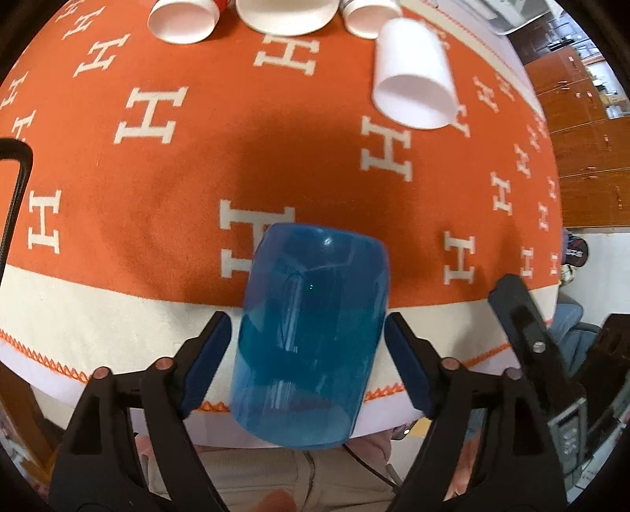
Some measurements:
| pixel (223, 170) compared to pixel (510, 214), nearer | Pixel (223, 170) |
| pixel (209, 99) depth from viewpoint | 13.2 centimetres |
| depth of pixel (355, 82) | 16.2 centimetres |
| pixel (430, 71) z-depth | 11.4 centimetres |
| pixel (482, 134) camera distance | 20.9 centimetres |
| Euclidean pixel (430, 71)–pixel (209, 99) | 15.1 centimetres |
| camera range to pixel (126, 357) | 11.8 centimetres |
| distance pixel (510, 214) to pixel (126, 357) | 41.1 centimetres |
